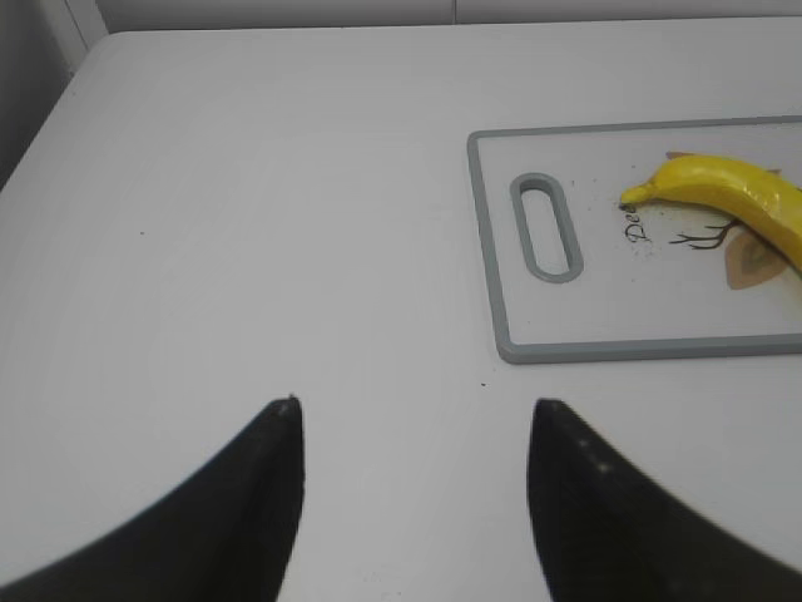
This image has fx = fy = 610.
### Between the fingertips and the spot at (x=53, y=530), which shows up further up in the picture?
The fingertips

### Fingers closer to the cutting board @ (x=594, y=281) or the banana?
The cutting board

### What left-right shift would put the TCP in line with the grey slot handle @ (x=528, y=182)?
Right 3.7 inches

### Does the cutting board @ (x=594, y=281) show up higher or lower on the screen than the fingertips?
Higher

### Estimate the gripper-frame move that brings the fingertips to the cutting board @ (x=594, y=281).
Right 5.0 inches, down 2.9 inches, forward 11.6 inches

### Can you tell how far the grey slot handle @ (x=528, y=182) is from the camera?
19.2 inches

